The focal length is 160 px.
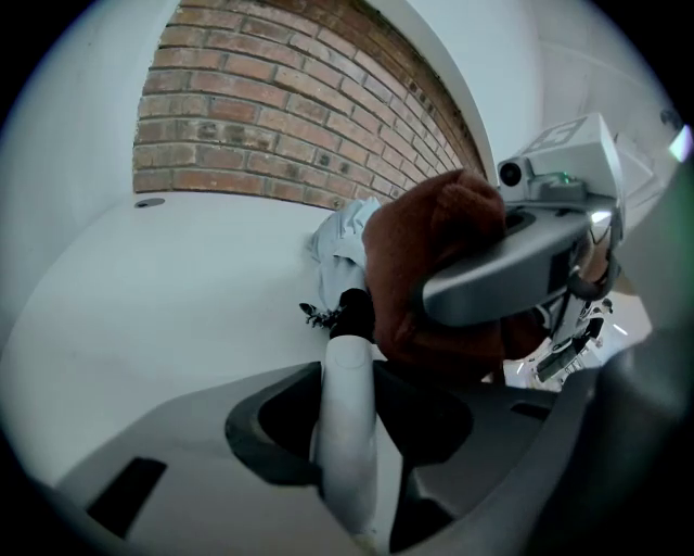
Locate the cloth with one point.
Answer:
(399, 255)

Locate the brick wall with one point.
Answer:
(272,121)

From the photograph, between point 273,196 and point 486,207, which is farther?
point 273,196

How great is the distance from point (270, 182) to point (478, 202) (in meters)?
0.497

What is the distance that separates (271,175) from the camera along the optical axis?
0.385 metres

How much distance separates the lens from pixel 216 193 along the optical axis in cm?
32.6

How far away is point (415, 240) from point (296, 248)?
0.219m

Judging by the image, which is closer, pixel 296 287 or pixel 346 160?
pixel 296 287

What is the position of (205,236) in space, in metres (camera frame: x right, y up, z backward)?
(-0.207, 0.061, -0.188)

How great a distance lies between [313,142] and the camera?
1.269 ft

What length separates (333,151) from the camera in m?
0.432

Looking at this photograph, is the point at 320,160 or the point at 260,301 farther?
the point at 320,160

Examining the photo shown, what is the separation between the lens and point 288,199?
1.503ft

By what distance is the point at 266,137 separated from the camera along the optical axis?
0.314 metres

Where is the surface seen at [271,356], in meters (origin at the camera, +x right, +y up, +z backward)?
(-0.062, -0.062, -0.117)

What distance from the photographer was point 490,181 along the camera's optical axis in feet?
3.298

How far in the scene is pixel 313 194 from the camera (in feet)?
1.623

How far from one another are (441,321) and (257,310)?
0.495ft

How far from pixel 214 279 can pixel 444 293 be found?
0.655 ft
